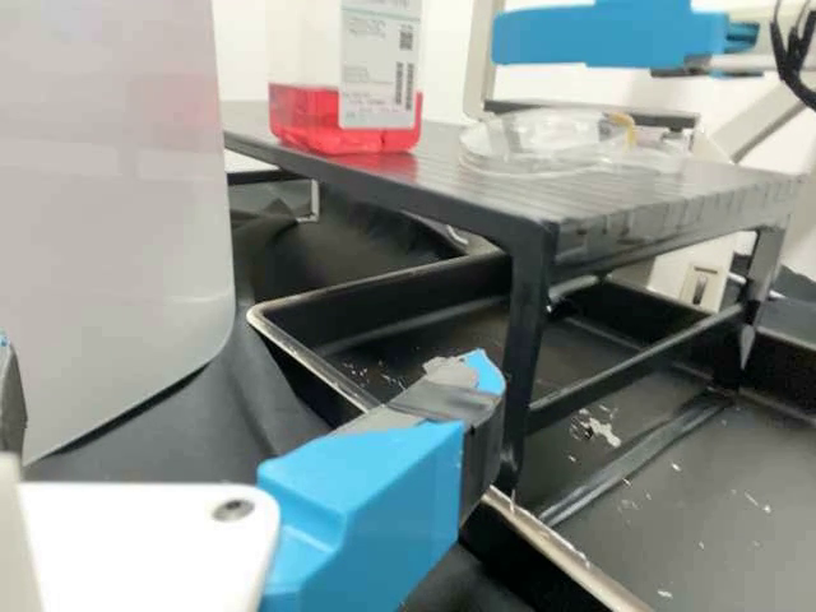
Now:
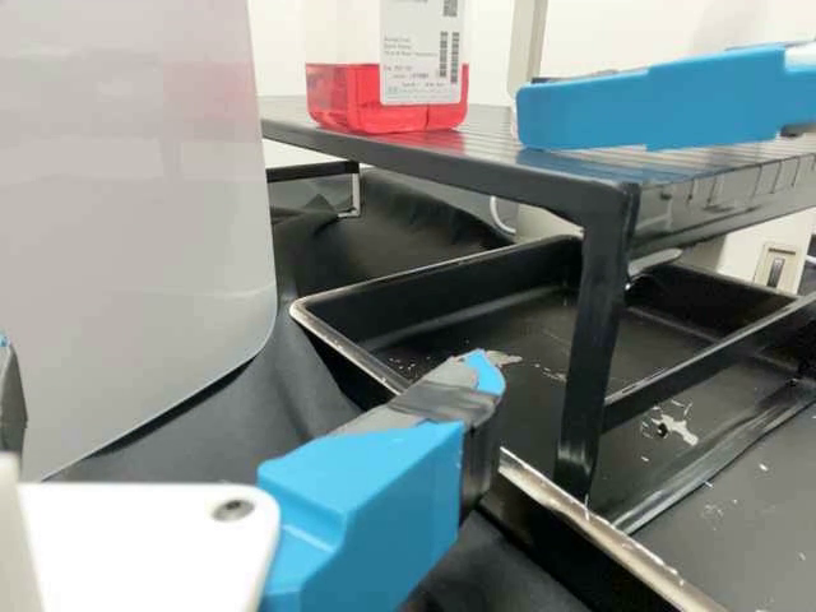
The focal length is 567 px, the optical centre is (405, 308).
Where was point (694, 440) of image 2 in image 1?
[616, 442]
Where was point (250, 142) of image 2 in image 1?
[212, 153]
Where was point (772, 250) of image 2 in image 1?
[696, 269]
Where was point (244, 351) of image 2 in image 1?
[201, 354]
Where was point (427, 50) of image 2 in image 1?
[384, 79]
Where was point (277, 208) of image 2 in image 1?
[236, 210]
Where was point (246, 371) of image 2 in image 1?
[201, 375]
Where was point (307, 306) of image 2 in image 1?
[264, 313]
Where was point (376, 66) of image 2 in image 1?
[336, 92]
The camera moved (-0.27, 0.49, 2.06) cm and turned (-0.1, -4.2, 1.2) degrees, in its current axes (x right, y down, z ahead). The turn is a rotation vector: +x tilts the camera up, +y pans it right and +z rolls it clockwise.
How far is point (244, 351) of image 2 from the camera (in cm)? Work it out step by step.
In image 1: (201, 354)
Lens distortion: small
With the camera's turn undone = (201, 354) rotated by (0.1, 4.2, -1.2) degrees = (248, 356)
Parallax in y = 356 - 351 = 5 px, too small to triangulate
Depth by eye ~ 34.1 cm
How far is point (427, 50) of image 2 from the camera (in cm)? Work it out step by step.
In image 1: (384, 79)
Lens distortion: small
With the camera's turn undone = (384, 79) rotated by (0.1, 4.2, -1.2) degrees = (421, 78)
Parallax in y = 78 - 50 = 28 px
Pixels from centre = 78 - 308 = -230 px
Depth = (focal length * move down - pixels from centre * move ahead) / parallax = (567 * 0.49 - (-230) * 2.06) / 28 = (277.83 - (-473.8)) / 28 = 751.63 / 28 = 26.8 cm
